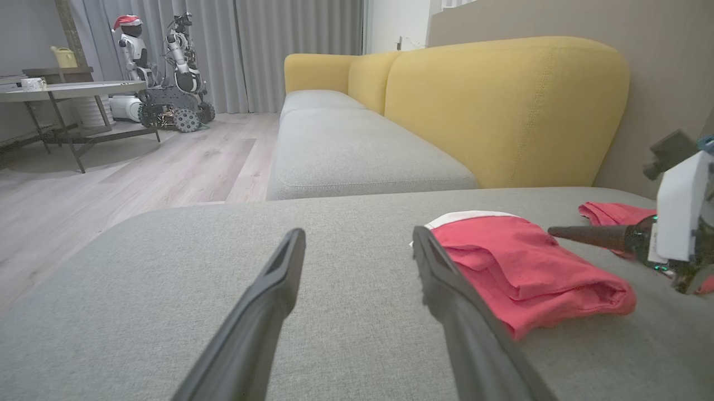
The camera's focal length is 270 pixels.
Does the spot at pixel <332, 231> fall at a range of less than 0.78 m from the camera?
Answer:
yep
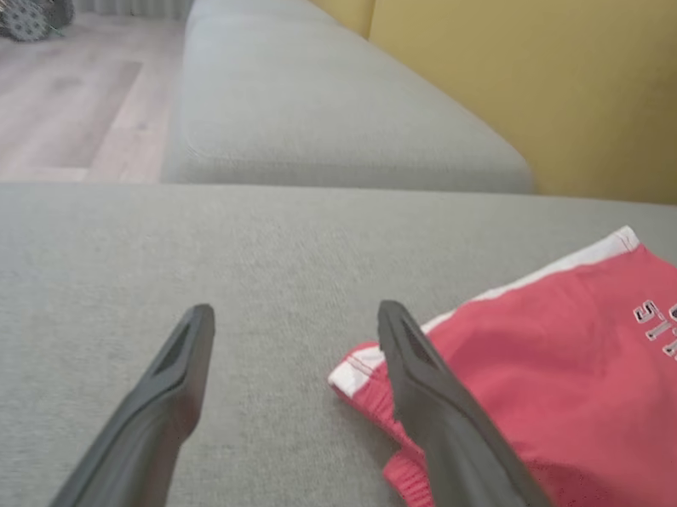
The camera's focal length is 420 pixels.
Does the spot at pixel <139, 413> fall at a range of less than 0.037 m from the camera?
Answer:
nope
